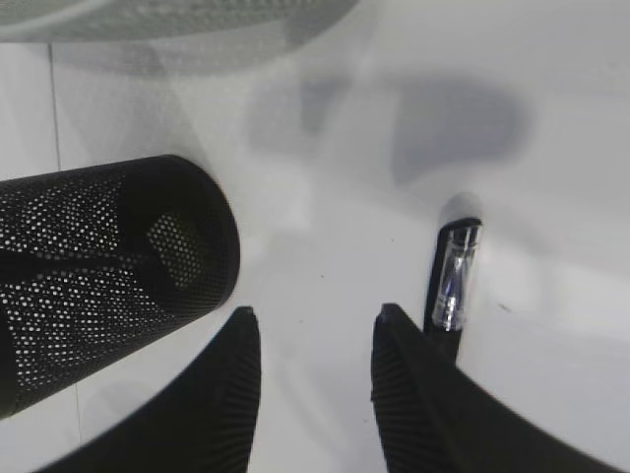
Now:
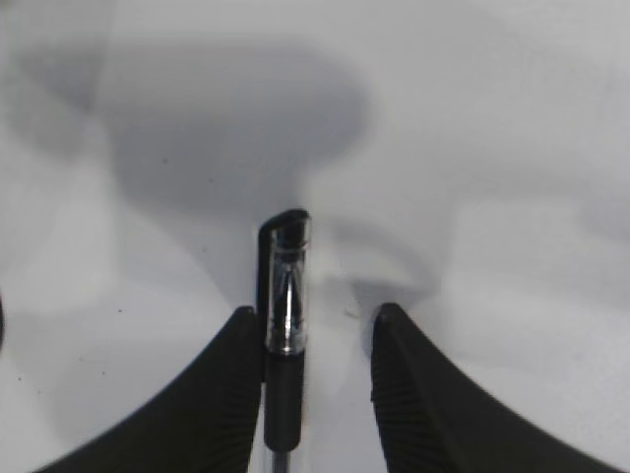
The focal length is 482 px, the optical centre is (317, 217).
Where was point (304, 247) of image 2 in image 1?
[474, 247]
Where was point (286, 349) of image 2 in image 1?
[448, 324]
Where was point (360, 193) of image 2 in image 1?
[527, 212]
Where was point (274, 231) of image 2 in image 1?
[451, 231]
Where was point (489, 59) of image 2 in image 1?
out of view
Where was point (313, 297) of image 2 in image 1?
[475, 289]
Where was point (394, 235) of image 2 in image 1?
[552, 248]
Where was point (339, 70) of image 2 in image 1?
[522, 116]
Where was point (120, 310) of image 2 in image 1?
[323, 277]
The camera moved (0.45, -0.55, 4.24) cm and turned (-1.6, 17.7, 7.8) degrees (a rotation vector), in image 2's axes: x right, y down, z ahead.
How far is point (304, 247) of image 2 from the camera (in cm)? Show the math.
Match in image 1: (474, 247)
Lens distortion: small
Corrected for the turn = (474, 247) rotated by (1.6, -17.7, -7.8) degrees = (322, 222)
Disparity in y = 222 - 247 = -25 px
Pixels from centre = 222 - 217 = 5 px
Depth = (focal length * move down - pixels from centre * move ahead) / disparity = (482 * (-0.55) - 5 * 4.24) / (-25) = (-265.1 - 21.2) / (-25) = -286.3 / (-25) = 11.5 cm
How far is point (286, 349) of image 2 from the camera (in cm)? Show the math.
Match in image 1: (448, 324)
Lens distortion: small
Corrected for the turn = (448, 324) rotated by (1.6, -17.7, -7.8) degrees = (308, 298)
Disparity in y = 298 - 349 = -51 px
Pixels from centre = 298 - 217 = 81 px
Depth = (focal length * move down - pixels from centre * move ahead) / disparity = (482 * (-0.55) - 81 * 4.24) / (-51) = (-265.1 - 343.44) / (-51) = -608.54 / (-51) = 11.9 cm
